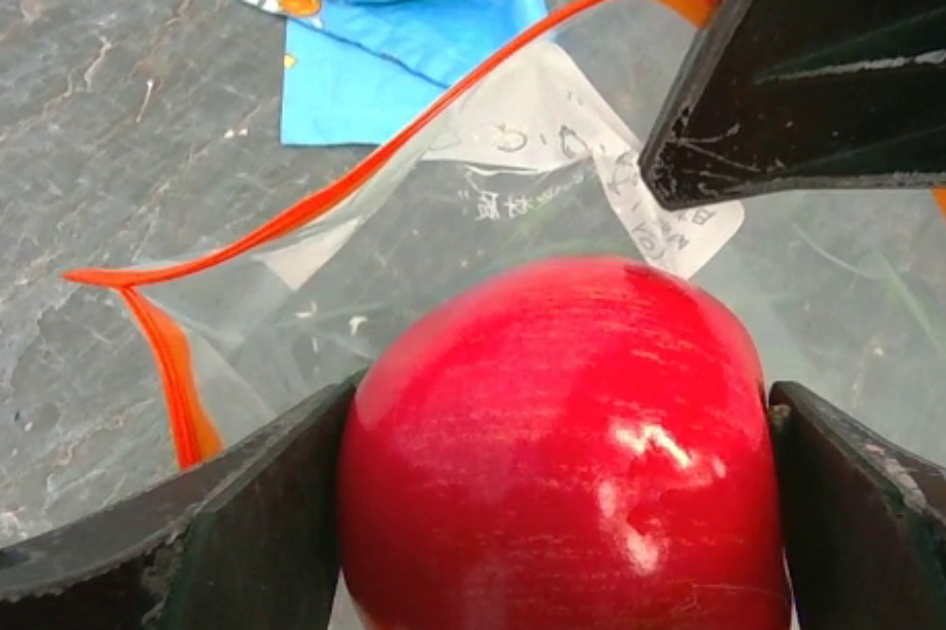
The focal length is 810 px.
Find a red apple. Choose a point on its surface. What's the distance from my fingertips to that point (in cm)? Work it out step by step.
Where the fingertips would meet: at (562, 401), depth ≈ 14.9 cm
Red apple: at (559, 484), depth ≈ 9.9 cm
Forward = object depth - fingertip depth = 9.9 - 14.9 = -5.0 cm
Right of the fingertips ≈ 0.0 cm
Down from the fingertips ≈ 0.4 cm
Straight-line distance = √(forward² + right² + down²) = √((-5.0)² + 0.0² + 0.4²) = 5.0 cm
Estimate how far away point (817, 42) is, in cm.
12.3
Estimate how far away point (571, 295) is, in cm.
11.8
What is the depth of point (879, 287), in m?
0.465
